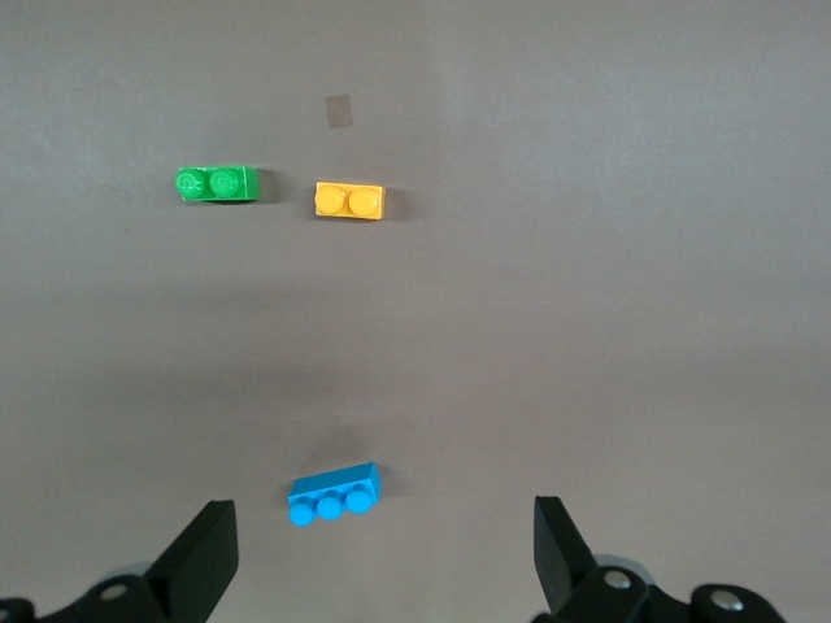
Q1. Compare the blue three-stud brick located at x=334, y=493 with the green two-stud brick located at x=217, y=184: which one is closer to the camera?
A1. green two-stud brick

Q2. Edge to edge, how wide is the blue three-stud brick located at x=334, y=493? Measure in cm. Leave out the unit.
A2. 5.2

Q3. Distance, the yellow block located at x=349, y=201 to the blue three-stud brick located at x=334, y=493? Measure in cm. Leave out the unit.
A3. 31.2

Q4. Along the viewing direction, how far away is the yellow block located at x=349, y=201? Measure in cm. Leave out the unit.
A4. 47.2

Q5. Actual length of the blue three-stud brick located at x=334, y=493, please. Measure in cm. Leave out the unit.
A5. 10.1

